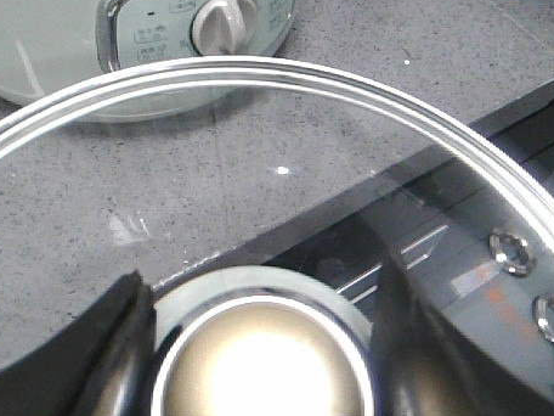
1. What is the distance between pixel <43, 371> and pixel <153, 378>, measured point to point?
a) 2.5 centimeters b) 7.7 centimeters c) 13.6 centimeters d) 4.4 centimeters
a
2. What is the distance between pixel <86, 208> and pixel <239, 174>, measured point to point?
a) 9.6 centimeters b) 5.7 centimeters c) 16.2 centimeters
a
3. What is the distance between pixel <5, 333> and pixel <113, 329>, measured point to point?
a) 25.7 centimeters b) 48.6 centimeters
a
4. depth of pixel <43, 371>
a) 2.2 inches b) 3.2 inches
b
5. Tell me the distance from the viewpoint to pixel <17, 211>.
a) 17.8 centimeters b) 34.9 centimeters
b
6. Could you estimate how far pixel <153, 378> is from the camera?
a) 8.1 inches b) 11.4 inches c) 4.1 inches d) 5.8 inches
c
